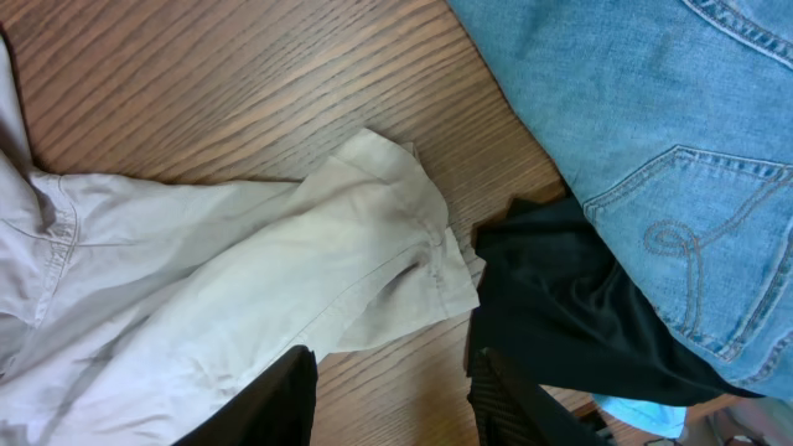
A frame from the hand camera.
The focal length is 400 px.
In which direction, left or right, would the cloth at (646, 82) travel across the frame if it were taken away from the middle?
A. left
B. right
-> B
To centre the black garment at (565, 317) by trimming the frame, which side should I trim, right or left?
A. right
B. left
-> B
